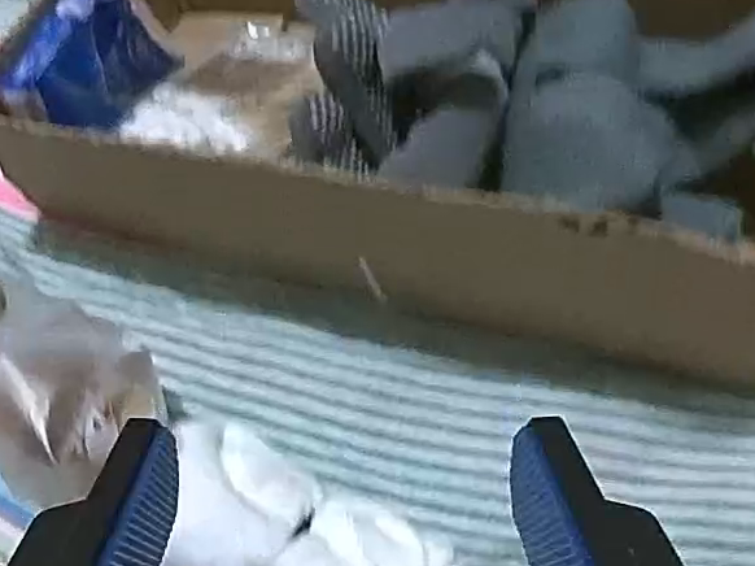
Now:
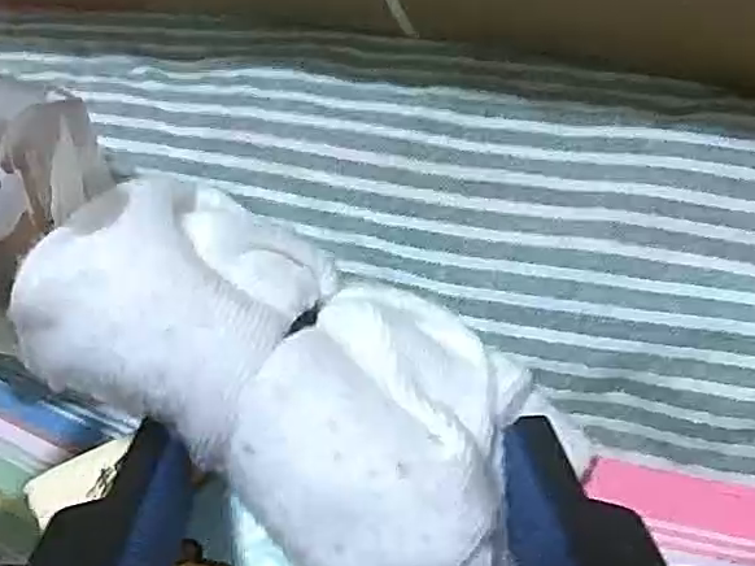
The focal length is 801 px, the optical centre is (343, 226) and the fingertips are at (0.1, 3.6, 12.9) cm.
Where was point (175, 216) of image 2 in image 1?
[216, 451]
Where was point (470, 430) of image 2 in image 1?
out of view
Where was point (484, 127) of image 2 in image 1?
[431, 383]
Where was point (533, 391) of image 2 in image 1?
[454, 564]
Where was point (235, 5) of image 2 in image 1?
[254, 263]
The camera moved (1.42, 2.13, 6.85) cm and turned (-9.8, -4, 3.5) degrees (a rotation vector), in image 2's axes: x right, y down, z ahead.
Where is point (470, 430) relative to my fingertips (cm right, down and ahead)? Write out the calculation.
In image 1: out of view, so can't triangulate
Estimated depth ≈ 10.8 cm
Right of the camera = (x - centre x) × depth / focal length = (470 - 343) × 10.8 / 801 = 1.7 cm
Down from the camera = (y - centre y) × depth / focal length = (430 - 226) × 10.8 / 801 = 2.8 cm
Offset = (right, down, depth) - fingertips = (1.7, 2.8, 10.8) - (0.1, 3.6, 12.9) = (1.6, -0.8, -2.1) cm
Between the fingers? maybe
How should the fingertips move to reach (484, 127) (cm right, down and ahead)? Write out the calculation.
In image 1: (431, 383)
Lens distortion: small
Without the rotation = (431, 383) rotated by (9.8, 4, -3.5) degrees = (491, 238)
Disparity in y = 238 - 127 = 111 px
Pixels from centre = 238 - 226 = 12 px
Depth = (focal length × move down - pixels from centre × move ahead) / disparity = (801 × 2.13 - 12 × 6.85) / 111 = (1706.13 - 82.2) / 111 = 1623.93 / 111 = 14.6 cm
Right of the camera = (x - centre x) × depth / focal length = (484 - 343) × 14.6 / 801 = 2.6 cm
Down from the camera = (y - centre y) × depth / focal length = (127 - 226) × 14.6 / 801 = -1.8 cm
Offset = (right, down, depth) - fingertips = (2.6, -1.8, 14.6) - (0.1, 3.6, 12.9) = (2.5, -5.4, 1.7) cm
Between the fingers? no
